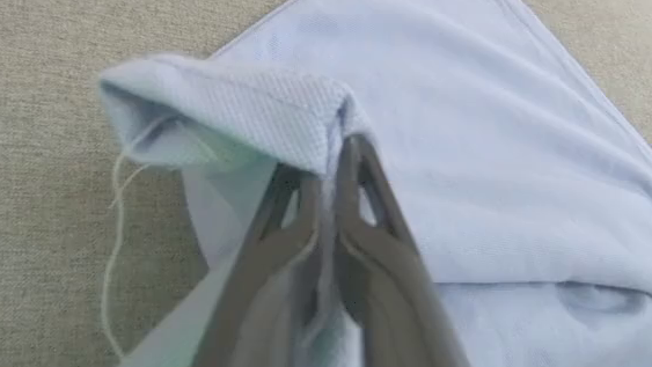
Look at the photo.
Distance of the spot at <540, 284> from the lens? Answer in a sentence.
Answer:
The distance from the camera to the spot at <540, 284> is 255 mm.
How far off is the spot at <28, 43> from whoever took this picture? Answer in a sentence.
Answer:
In camera coordinates, the spot at <28, 43> has a depth of 187 mm.
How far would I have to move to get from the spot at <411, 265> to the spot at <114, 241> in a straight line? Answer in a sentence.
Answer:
The actual distance between the spot at <411, 265> and the spot at <114, 241> is close to 136 mm.
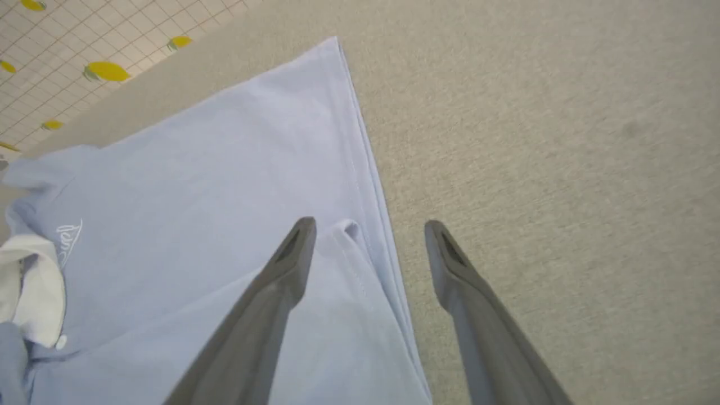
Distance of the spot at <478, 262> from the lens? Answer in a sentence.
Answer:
The distance from the camera to the spot at <478, 262> is 160 mm.
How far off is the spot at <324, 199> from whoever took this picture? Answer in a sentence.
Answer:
In camera coordinates, the spot at <324, 199> has a depth of 196 mm.
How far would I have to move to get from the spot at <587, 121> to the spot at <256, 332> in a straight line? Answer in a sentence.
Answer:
The actual distance between the spot at <587, 121> and the spot at <256, 332> is close to 210 mm.
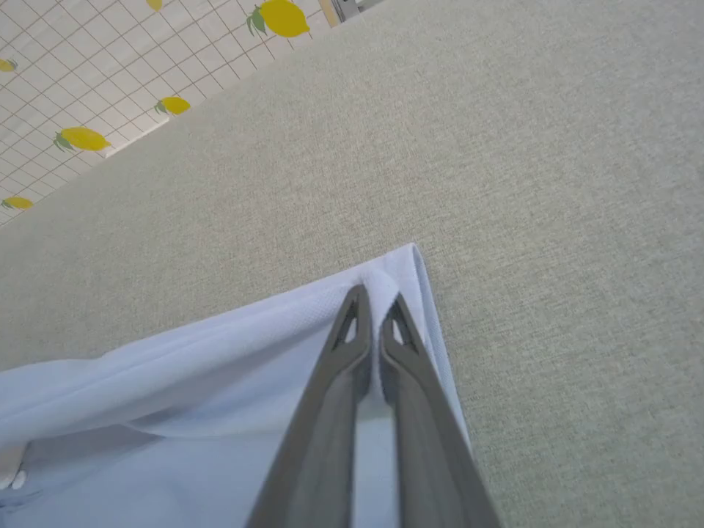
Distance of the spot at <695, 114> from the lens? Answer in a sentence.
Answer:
The distance from the camera to the spot at <695, 114> is 180 mm.
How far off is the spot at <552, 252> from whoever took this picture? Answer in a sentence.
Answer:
In camera coordinates, the spot at <552, 252> has a depth of 178 mm.
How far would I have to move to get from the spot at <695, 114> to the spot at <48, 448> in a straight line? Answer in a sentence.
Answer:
The actual distance between the spot at <695, 114> and the spot at <48, 448> is close to 430 mm.
